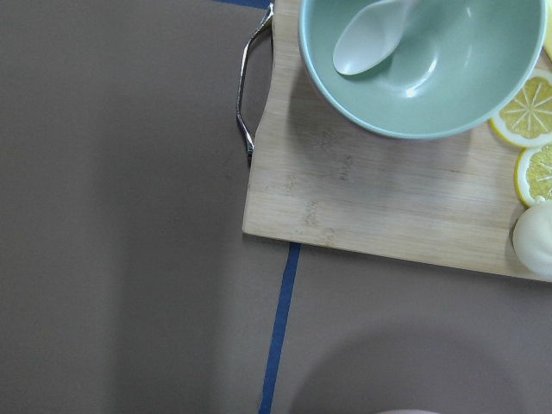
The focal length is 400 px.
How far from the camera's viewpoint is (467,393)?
0.330m

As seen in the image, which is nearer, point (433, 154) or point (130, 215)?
point (433, 154)

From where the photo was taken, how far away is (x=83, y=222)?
32.6cm

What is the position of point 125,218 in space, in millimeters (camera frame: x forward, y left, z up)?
(325, 124, -11)

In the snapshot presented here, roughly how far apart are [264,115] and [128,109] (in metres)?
0.111

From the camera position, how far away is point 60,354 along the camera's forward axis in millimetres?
335

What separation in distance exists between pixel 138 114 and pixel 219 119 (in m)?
0.065

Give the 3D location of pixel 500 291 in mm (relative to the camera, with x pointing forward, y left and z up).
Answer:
(323, -181, -69)

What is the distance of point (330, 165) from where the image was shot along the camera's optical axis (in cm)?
30.5

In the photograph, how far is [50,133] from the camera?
1.054ft

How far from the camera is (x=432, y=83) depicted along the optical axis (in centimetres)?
27.2

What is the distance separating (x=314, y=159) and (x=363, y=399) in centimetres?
20.4

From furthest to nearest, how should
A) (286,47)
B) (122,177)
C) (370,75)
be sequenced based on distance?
(122,177) → (286,47) → (370,75)

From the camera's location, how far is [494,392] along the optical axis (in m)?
0.329

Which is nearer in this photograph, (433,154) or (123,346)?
(433,154)

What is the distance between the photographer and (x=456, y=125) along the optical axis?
227 mm

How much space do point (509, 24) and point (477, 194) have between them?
0.395 feet

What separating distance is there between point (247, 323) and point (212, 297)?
0.036 m

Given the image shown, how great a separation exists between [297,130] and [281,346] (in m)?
0.176

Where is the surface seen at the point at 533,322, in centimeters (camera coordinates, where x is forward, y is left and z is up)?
(32.5, -20.9, -9.5)

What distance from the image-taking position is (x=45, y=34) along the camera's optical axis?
1.036ft

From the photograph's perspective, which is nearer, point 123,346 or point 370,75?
point 370,75

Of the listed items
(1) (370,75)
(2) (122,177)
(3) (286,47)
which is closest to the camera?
(1) (370,75)
